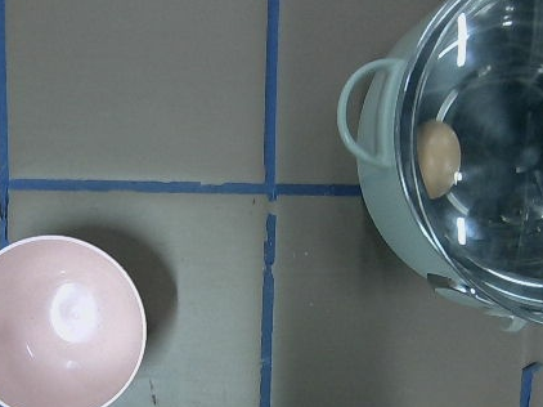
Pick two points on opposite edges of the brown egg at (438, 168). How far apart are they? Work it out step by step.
Real size ~ 5.8 cm
Edges: (438, 121), (438, 197)
Size in the image = 197 - 121 = 76 px
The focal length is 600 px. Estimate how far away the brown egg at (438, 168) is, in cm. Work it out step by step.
Distance from the camera = focal length * real size / size in the image = 600 * 5.8 / 76 = 45.8 cm
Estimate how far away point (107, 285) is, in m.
0.52
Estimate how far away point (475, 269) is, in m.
0.41
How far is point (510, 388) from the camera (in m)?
0.55
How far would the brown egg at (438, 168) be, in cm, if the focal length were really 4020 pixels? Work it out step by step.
Distance from the camera = focal length * real size / size in the image = 4020 * 5.8 / 76 = 306.8 cm
